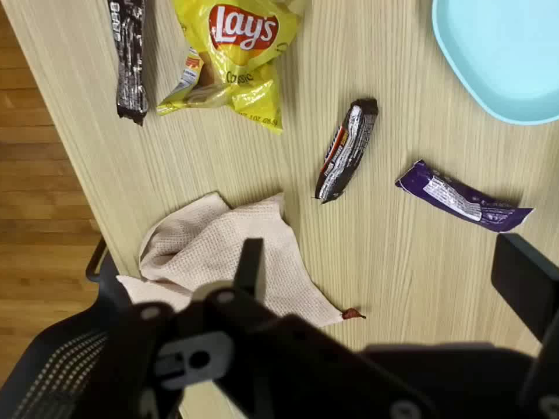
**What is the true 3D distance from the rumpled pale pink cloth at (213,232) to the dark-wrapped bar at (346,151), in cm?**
They're about 19.3 cm apart.

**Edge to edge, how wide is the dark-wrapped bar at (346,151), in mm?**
About 36 mm, judging by the image.

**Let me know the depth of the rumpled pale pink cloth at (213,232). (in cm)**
About 52.2 cm.

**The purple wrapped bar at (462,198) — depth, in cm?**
Maybe 46.4 cm.

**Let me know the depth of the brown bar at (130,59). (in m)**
Estimated at 0.416 m.

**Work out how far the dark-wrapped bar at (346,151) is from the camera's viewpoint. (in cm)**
About 44.5 cm from the camera.

